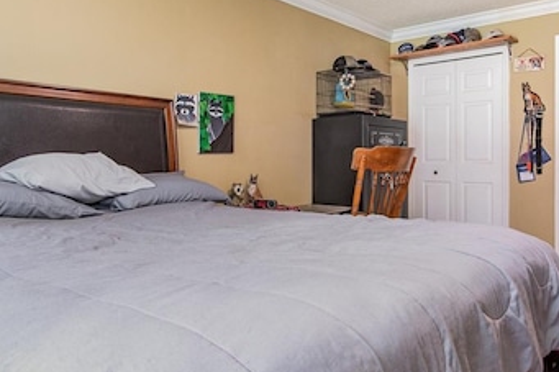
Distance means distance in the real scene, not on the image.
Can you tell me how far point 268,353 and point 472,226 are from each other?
1229 millimetres

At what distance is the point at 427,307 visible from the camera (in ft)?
3.01

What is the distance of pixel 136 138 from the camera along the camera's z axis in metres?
2.74

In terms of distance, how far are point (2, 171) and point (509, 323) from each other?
1956 mm

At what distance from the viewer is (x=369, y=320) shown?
801 millimetres

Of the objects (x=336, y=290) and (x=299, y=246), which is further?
(x=299, y=246)

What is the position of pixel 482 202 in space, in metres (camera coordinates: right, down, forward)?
(1.92, 0.14, 4.40)

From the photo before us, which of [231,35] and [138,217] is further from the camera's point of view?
[231,35]

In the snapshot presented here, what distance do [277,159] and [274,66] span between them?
75 cm

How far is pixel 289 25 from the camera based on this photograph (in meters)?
3.80

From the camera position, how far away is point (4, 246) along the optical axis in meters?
1.30

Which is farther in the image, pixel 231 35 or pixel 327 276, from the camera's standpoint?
pixel 231 35

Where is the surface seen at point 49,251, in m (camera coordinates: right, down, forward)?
(-0.58, 0.16, 1.25)

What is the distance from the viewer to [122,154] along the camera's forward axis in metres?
2.68

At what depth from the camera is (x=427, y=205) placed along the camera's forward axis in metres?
4.80

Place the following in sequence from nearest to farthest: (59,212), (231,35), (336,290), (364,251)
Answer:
(336,290) → (364,251) → (59,212) → (231,35)

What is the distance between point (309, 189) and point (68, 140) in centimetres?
214

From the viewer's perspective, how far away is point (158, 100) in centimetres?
289

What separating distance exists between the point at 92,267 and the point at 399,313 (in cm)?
66

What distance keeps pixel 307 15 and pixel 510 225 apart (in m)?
2.62

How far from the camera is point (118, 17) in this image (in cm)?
270

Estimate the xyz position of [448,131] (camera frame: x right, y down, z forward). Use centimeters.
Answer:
(170, -55, 461)

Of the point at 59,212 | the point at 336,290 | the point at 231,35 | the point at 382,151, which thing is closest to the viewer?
the point at 336,290
